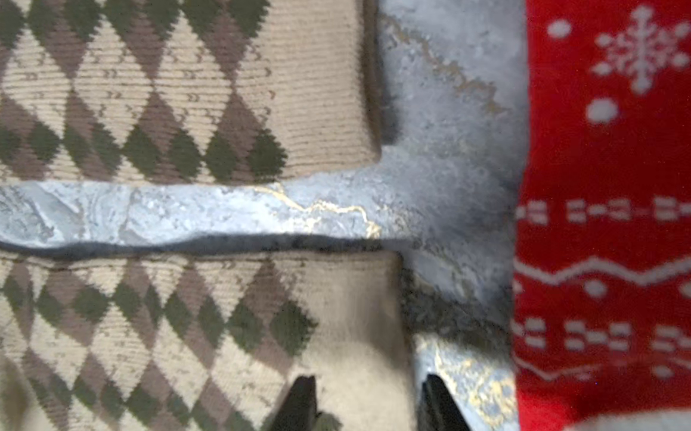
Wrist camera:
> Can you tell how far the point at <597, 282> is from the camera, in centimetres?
From the viewpoint of this photo, the point at <597, 282> is 8.4 cm away.
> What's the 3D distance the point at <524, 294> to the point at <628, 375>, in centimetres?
As the crow flies, the point at <524, 294> to the point at <628, 375> is 3.1 cm.
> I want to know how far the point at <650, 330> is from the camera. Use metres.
The range from the camera to the point at <650, 330> is 0.082 m.
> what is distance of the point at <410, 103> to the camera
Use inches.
The distance from the camera to the point at <410, 103> is 3.9 in.
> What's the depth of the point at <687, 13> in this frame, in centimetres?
Relative to the camera, the point at <687, 13> sits at a depth of 7.0 cm.
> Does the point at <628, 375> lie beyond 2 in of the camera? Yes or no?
yes
